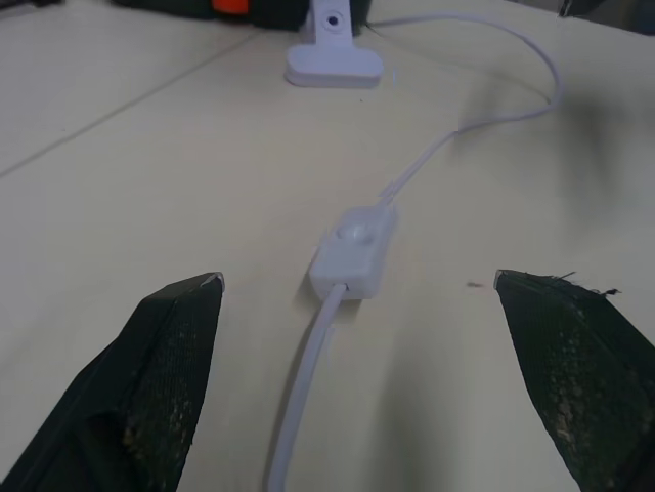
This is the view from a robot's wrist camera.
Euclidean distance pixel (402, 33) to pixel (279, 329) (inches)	13.8
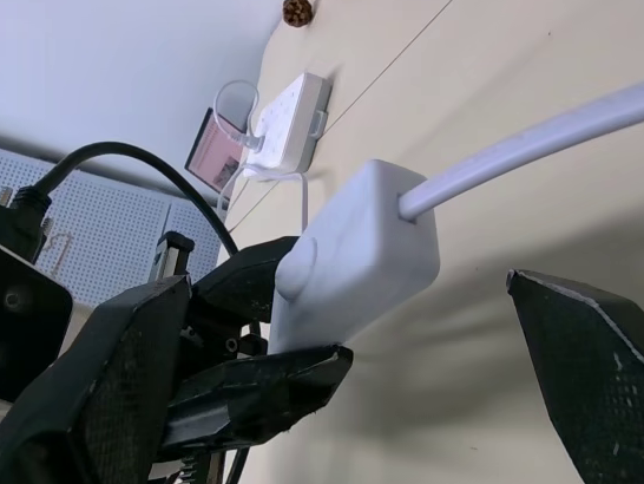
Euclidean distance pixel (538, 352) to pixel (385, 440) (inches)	5.1
